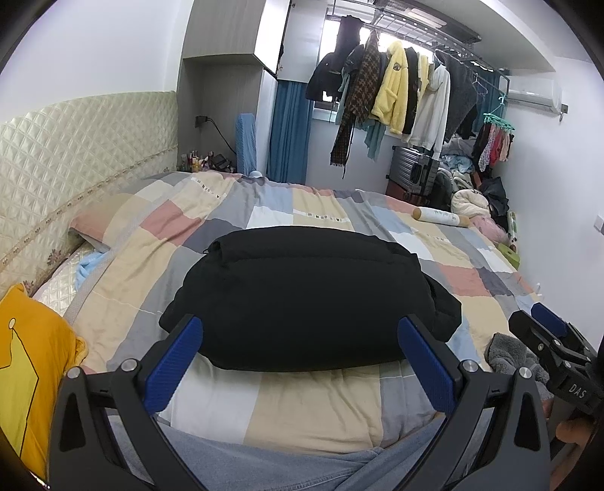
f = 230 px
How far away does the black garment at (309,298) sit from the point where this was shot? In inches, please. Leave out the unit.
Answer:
13.3
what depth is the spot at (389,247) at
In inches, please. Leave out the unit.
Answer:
21.4
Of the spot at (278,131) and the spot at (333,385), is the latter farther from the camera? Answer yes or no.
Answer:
No
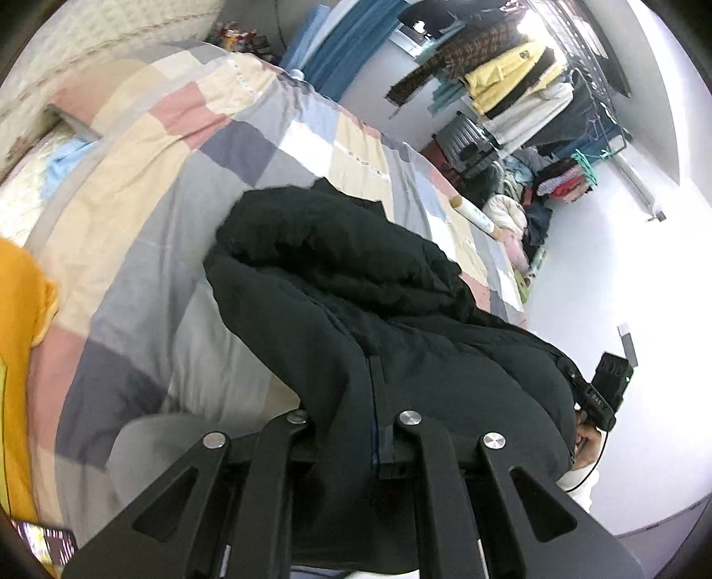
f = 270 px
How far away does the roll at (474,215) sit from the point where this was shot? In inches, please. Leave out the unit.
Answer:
45.8
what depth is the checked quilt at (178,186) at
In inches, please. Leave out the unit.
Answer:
15.4
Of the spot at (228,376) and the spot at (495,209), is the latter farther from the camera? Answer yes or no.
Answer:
Yes
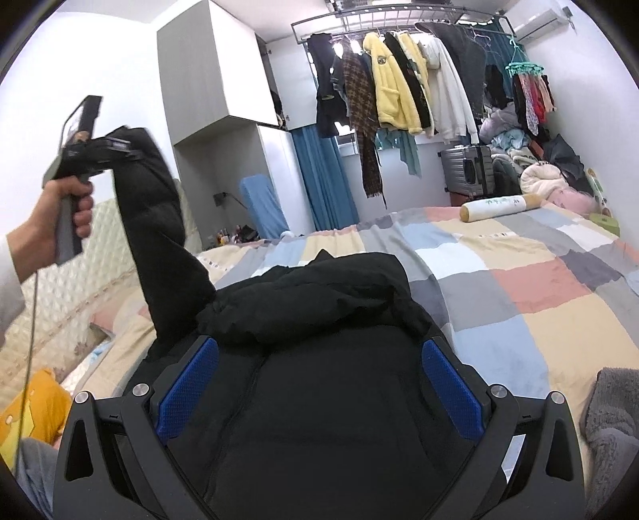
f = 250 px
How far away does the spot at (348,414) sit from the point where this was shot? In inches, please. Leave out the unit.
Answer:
9.1
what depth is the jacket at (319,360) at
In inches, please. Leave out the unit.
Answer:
12.7
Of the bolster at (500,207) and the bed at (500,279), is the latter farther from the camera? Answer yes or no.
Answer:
No
